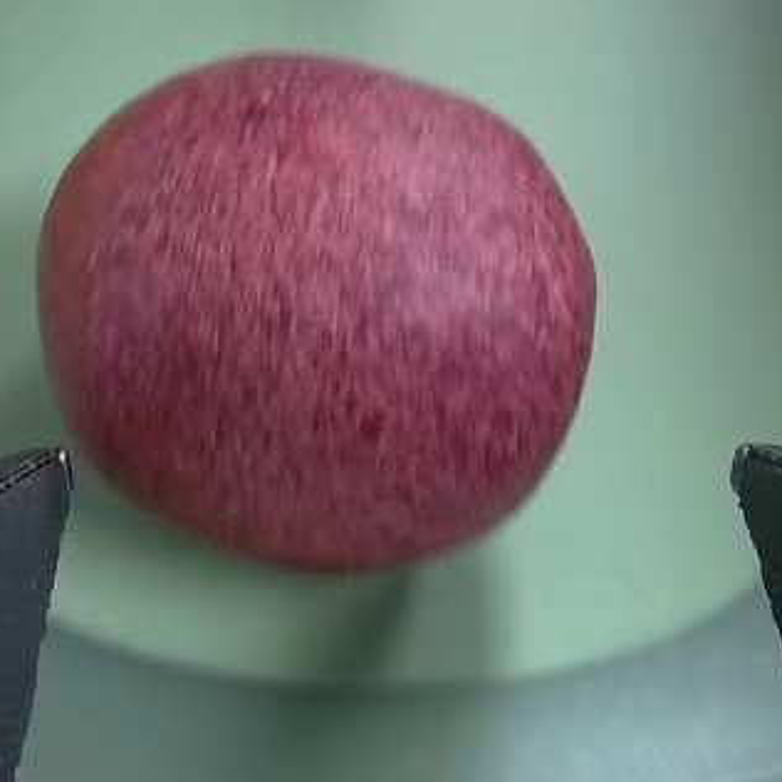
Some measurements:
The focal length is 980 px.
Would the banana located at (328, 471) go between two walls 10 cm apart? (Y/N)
I don't see the banana anywhere in the frame.

Point to the fruit.
(317, 377)

